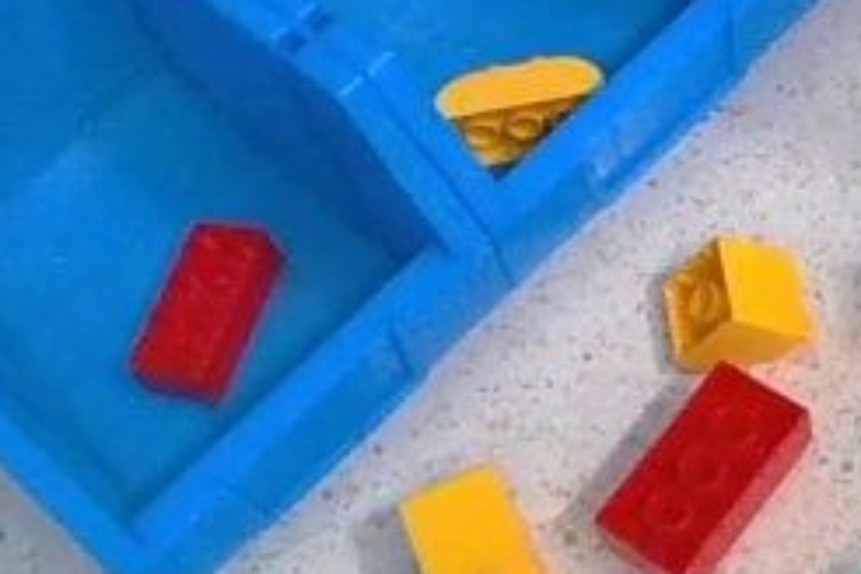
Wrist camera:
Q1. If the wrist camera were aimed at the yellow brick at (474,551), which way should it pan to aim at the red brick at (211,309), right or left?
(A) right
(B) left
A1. B

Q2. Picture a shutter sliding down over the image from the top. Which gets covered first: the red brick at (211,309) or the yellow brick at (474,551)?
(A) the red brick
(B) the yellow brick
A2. A

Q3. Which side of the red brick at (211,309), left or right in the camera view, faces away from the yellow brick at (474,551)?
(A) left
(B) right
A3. A

